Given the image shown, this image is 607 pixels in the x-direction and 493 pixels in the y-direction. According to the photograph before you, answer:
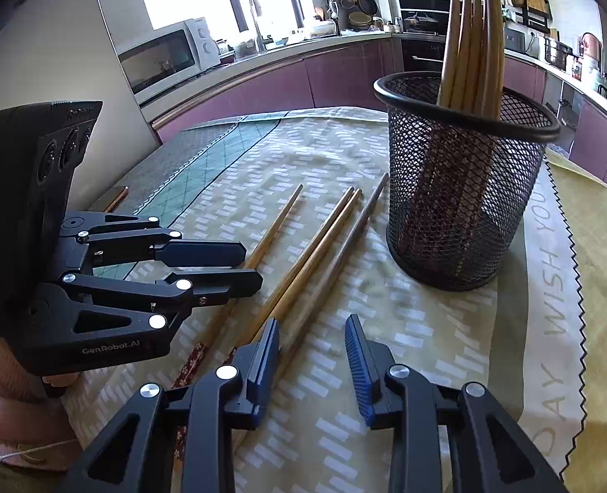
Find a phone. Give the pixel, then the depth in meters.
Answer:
[112,198], 0.310 meters

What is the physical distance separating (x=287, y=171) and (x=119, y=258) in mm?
164

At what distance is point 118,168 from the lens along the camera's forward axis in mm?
408

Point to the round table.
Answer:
(601, 232)

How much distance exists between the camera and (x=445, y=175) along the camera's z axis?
84 mm

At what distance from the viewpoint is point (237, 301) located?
0.151 m

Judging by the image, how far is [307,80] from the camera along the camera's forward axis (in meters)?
0.963

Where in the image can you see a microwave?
[161, 56]

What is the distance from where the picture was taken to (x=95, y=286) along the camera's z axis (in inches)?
3.33

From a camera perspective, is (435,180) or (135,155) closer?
(435,180)

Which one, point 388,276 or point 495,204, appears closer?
point 495,204

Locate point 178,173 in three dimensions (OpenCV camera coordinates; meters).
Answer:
(-0.167, -0.100, 0.307)

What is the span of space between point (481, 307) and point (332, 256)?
9.3cm

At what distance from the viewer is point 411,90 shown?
0.369 feet

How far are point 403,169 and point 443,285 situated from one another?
0.067 metres

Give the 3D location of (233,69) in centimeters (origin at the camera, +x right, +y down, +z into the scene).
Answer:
(-22.3, -56.1, 65.0)

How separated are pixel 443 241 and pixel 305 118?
27.3cm

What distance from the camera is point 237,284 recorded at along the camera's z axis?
139 mm

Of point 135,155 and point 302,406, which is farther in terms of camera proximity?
point 135,155

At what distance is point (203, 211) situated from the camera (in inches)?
8.86
